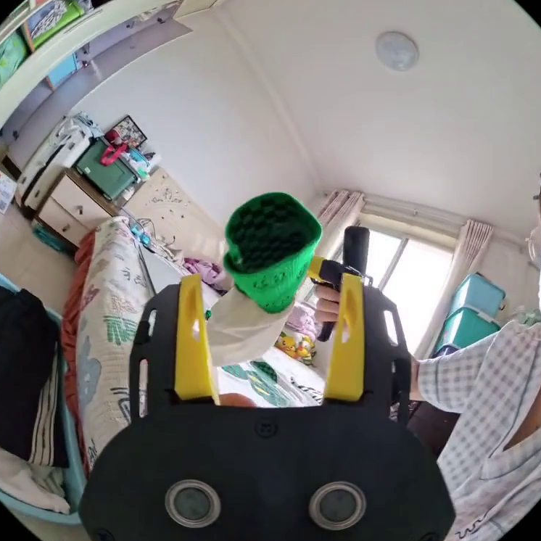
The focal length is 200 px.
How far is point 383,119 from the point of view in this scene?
1.603 meters

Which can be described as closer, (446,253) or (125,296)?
(125,296)

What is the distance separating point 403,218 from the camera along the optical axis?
7.939ft

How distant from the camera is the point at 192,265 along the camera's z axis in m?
2.053

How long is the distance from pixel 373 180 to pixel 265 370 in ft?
9.430

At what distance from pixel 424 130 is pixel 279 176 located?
194.8 centimetres

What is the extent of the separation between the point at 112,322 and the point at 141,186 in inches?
70.09

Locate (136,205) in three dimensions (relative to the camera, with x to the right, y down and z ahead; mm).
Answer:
(-1266, -608, 1617)

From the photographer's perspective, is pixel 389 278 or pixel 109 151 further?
pixel 389 278

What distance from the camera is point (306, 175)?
302.0 centimetres

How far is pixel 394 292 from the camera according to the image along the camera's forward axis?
7.196ft

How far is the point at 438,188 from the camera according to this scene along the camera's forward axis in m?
1.876

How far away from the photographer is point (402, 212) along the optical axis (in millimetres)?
2462

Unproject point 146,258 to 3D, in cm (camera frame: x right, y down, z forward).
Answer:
(-70.5, -6.6, 102.5)

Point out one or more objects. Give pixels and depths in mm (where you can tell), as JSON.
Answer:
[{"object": "person", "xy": [537, 378]}, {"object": "bed", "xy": [110, 318], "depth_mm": 365}, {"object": "green cuff", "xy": [273, 249]}, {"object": "window", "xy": [406, 276]}]

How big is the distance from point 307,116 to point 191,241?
2.146 m

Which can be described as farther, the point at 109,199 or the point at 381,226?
the point at 381,226

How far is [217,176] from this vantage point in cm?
214.6
